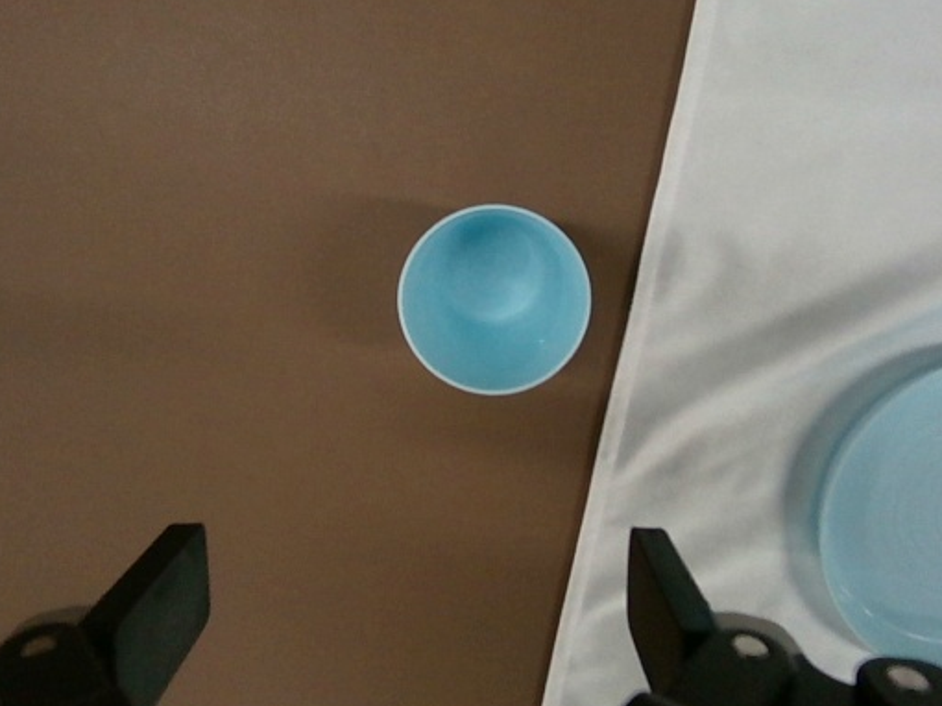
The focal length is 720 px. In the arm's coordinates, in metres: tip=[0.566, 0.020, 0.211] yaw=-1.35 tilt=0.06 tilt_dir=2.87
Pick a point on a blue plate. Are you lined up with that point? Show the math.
Blue plate: pixel (933, 494)
Going straight down, the gripper lands at: (453, 360)
Gap right in the image ≈ 0.256 m
Gap up in the image ≈ -0.078 m
Image right, in the arm's axes = (cos(yaw), sin(yaw)) = (cos(-1.35), sin(-1.35)) = (0.219, -0.976)
Image up, in the arm's axes = (-sin(yaw), cos(yaw)) = (0.976, 0.219)
Move = gap right × image right + gap up × image up = 0.256 × (0.219, -0.976) + (-0.078) × (0.976, 0.219) = (-0.020, -0.267) m
Target = tip + move = (0.566, 0.020) + (-0.020, -0.267) = (0.546, -0.247) m
Length of the move = √((-0.020)² + (-0.267)²) = 0.268 m
Lined up (within 0.02 m)? 0.268 ≥ 0.02, so no
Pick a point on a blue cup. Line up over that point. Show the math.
Blue cup: pixel (495, 289)
Going straight down, the gripper lands at: (453, 360)
Gap right in the image ≈ 0.023 m
Gap up in the image ≈ 0.038 m
Image right, in the arm's axes = (cos(yaw), sin(yaw)) = (cos(-1.35), sin(-1.35)) = (0.219, -0.976)
Image up, in the arm's axes = (-sin(yaw), cos(yaw)) = (0.976, 0.219)
Move = gap right × image right + gap up × image up = 0.023 × (0.219, -0.976) + 0.038 × (0.976, 0.219) = (0.042, -0.014) m
Target = tip + move = (0.566, 0.020) + (0.042, -0.014) = (0.608, 0.006) m
Length of the move = √(0.042² + (-0.014)²) = 0.044 m
Already lined up (within 0.02 m)? 0.044 ≥ 0.02, so no
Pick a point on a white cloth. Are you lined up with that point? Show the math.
White cloth: pixel (848, 220)
Going straight down, the gripper lands at: (453, 360)
Gap right in the image ≈ 0.202 m
Gap up in the image ≈ 0.069 m
Image right, in the arm's axes = (cos(yaw), sin(yaw)) = (cos(-1.35), sin(-1.35)) = (0.219, -0.976)
Image up, in the arm's axes = (-sin(yaw), cos(yaw)) = (0.976, 0.219)
Move = gap right × image right + gap up × image up = 0.202 × (0.219, -0.976) + 0.069 × (0.976, 0.219) = (0.112, -0.182) m
Target = tip + move = (0.566, 0.020) + (0.112, -0.182) = (0.678, -0.162) m
Length of the move = √(0.112² + (-0.182)²) = 0.214 m
Lined up (within 0.02 m)? 0.214 ≥ 0.02, so no
